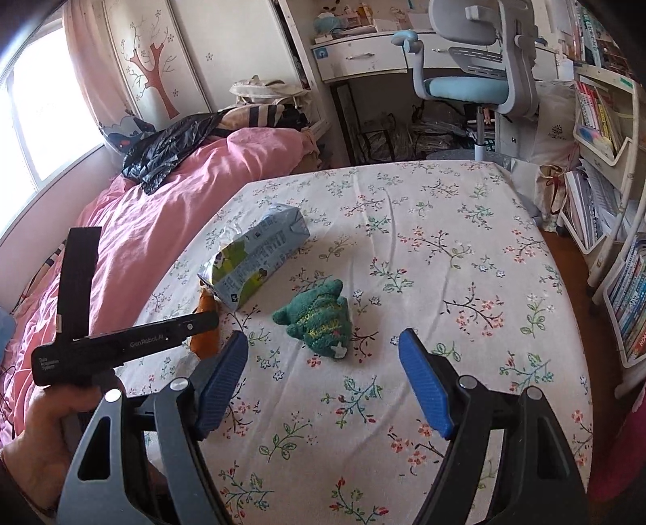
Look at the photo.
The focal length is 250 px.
Query: So is point (422, 69) further from the camera than 0.3 metres, would you say? (Y/N)
Result: Y
Query: Camera-to-point (449, 90) range? Use a full sentence.
Result: Point (449, 90) has a depth from the camera of 0.513 metres.
Query: How far would I have to move to get from point (402, 408) to point (333, 124) in a straight line? Use a full sentence.
Result: The Euclidean distance from point (402, 408) to point (333, 124) measures 1.275 metres.
Query: What distance is point (402, 408) from the camera at? Use a full sentence.
Result: The z-distance from the camera to point (402, 408) is 0.138 metres.
